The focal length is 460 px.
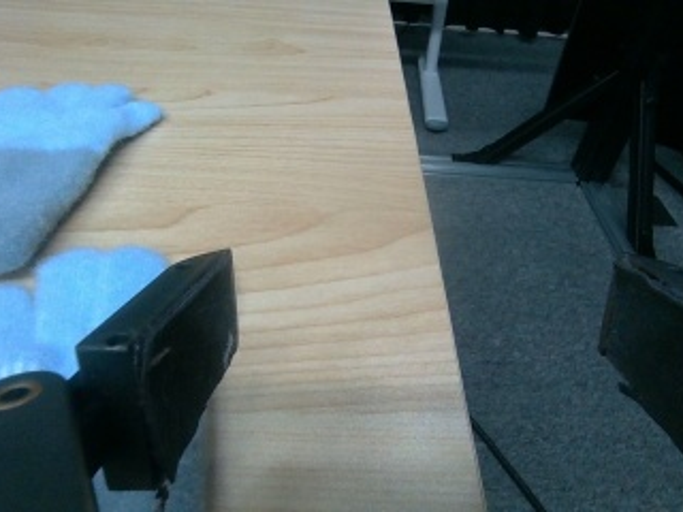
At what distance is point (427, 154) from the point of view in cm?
129.6

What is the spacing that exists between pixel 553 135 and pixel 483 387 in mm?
941

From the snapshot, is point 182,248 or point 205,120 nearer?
point 182,248

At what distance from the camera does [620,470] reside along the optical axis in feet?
2.353

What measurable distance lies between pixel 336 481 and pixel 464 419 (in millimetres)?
38

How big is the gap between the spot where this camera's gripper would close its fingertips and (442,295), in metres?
0.048

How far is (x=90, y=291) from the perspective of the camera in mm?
141

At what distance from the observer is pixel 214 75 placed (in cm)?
26.5

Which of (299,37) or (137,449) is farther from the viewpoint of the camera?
(299,37)

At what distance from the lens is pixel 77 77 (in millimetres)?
255

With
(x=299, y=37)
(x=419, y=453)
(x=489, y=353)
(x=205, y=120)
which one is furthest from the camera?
(x=489, y=353)

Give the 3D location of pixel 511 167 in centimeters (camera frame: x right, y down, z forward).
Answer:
(47.2, -24.6, 125.8)

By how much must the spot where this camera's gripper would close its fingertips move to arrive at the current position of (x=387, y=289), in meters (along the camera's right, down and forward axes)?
(-0.001, 0.003, 0.046)

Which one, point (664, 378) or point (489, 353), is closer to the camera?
point (664, 378)

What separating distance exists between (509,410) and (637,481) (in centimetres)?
21.9

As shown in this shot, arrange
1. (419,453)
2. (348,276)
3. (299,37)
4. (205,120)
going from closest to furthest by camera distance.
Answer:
1. (419,453)
2. (348,276)
3. (205,120)
4. (299,37)

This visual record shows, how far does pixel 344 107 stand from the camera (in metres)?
0.245

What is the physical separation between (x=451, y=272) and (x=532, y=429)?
36.1 cm

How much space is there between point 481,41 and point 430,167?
1019mm

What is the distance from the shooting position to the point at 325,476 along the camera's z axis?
0.114m

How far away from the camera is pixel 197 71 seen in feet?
0.874

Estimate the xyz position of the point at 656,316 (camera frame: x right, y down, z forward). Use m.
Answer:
(0.054, 0.011, 0.076)

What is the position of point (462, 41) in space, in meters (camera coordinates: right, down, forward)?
(0.512, -0.910, 1.929)

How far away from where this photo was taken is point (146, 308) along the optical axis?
74mm

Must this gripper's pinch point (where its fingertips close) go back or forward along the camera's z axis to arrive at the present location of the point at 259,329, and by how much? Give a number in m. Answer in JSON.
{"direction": "forward", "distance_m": 0.033}

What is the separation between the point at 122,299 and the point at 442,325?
97 millimetres

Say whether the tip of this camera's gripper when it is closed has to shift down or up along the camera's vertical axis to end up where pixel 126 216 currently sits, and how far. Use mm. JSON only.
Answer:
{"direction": "up", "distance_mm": 23}
